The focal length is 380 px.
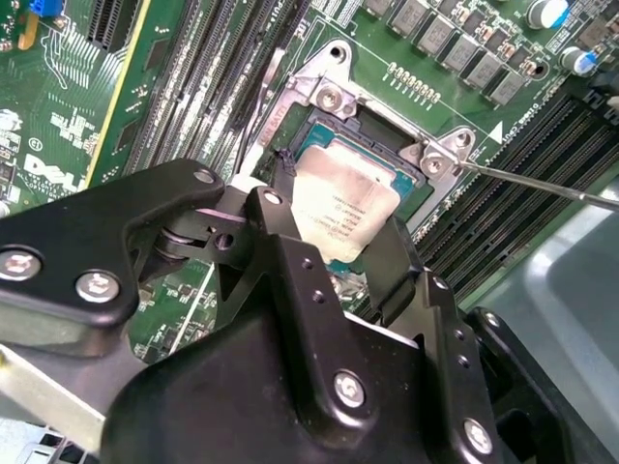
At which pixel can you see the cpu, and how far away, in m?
[343,198], 0.146 m

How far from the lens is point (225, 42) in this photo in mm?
126

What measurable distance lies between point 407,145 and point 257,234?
0.074 metres

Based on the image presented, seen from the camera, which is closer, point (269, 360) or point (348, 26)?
point (269, 360)

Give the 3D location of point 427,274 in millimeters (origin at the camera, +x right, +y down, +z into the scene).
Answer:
(37, 14, 120)

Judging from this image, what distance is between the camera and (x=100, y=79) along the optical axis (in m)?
0.135

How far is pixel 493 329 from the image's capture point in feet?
0.363

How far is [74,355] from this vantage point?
2.47 inches

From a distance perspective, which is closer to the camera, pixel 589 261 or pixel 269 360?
pixel 269 360

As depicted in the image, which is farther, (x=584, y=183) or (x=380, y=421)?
(x=584, y=183)

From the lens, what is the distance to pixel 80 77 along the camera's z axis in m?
0.134

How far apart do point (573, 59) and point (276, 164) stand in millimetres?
104

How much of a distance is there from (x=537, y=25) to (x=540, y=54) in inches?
0.45

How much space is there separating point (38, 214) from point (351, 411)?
2.66 inches

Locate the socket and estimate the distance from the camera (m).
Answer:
(328, 97), 0.132 m

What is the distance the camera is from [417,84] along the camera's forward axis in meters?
0.133

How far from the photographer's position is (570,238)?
6.35 inches

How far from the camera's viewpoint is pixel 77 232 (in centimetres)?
7.2

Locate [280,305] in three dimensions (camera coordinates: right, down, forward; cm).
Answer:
(-0.6, 1.6, 7.9)
